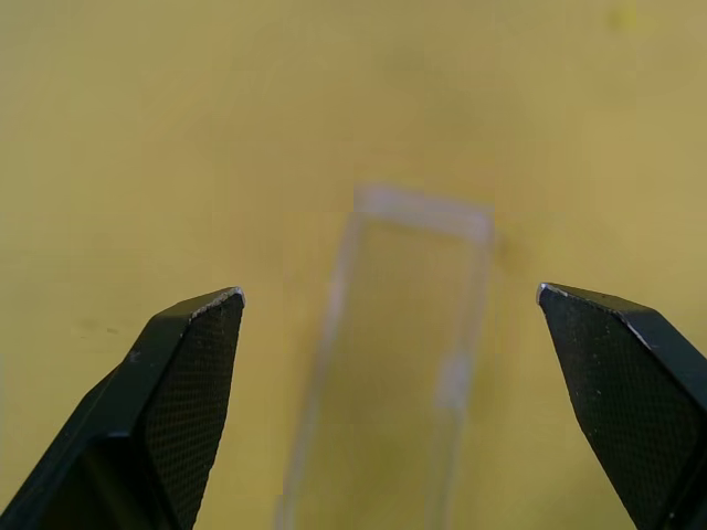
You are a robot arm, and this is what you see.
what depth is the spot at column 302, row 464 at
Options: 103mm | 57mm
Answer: 103mm
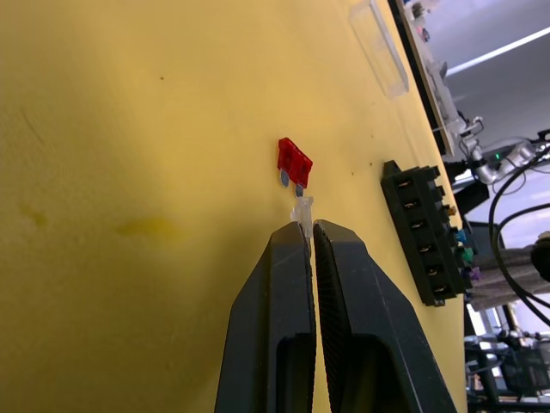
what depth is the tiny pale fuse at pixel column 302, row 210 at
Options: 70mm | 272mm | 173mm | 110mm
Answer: 110mm
